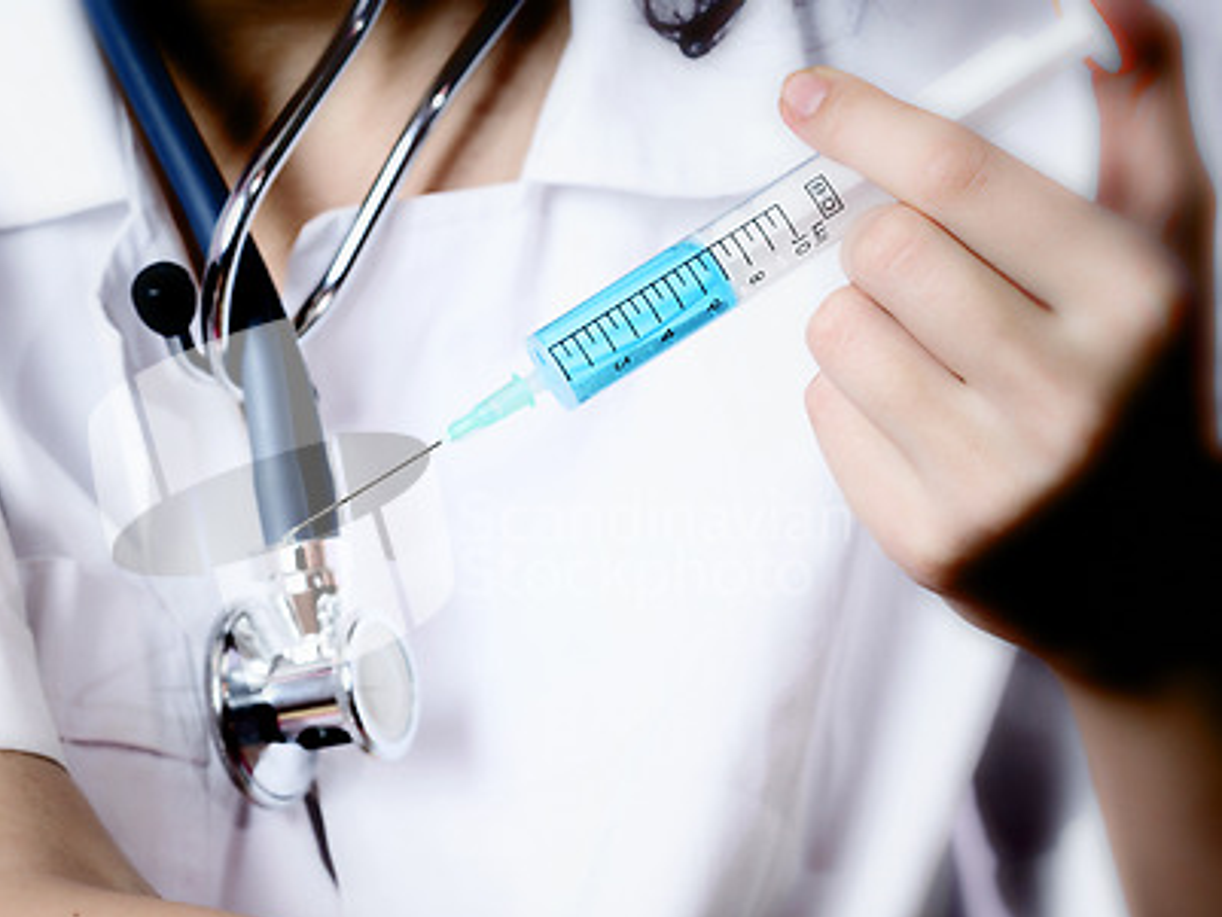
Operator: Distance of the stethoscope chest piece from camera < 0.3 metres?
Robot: no
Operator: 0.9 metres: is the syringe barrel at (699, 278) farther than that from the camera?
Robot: no
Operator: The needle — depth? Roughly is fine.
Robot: 0.39 metres
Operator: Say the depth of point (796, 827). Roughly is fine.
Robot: 0.38 metres
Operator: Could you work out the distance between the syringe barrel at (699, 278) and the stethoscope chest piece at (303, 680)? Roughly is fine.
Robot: 0.11 metres
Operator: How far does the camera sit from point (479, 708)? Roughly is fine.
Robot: 0.39 metres
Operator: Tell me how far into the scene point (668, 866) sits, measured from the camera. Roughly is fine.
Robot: 0.38 metres
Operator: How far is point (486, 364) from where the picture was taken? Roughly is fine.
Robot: 0.40 metres
